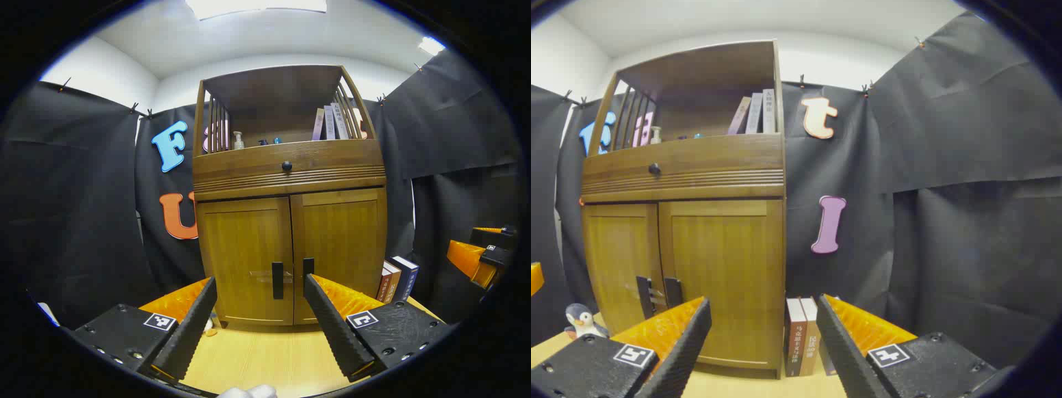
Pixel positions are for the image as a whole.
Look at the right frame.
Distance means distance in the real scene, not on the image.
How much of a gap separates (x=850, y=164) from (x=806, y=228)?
1.401ft

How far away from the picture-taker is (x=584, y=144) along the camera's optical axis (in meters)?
0.702

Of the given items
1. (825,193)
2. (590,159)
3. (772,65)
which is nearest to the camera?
(590,159)

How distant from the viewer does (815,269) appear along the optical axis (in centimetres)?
102.0

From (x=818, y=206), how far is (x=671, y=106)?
863 mm

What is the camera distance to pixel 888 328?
9.3 cm

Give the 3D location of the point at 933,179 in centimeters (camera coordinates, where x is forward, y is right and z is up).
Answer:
(71.1, 52.7, 9.3)

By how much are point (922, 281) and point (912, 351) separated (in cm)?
87.9

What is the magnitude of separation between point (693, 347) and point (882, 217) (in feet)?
3.715

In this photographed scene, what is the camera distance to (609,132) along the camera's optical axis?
0.757 metres

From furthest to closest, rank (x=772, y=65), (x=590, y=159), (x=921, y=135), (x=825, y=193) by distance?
(x=825, y=193) > (x=921, y=135) > (x=772, y=65) > (x=590, y=159)

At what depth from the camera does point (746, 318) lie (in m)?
0.416

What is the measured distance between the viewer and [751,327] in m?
0.416

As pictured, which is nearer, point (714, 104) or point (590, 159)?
point (590, 159)

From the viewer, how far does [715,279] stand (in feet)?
1.363

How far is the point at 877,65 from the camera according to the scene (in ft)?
3.971

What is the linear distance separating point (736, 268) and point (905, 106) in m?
0.995

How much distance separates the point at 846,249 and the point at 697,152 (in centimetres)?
88.2

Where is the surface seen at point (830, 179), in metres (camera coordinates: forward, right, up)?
(1.057, 0.171, 0.105)

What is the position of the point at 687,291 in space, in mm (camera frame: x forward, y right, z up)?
(409, -244, -243)

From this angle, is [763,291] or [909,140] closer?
[763,291]

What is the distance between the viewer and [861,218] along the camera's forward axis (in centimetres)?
107.6

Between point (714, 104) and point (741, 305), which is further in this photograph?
point (714, 104)
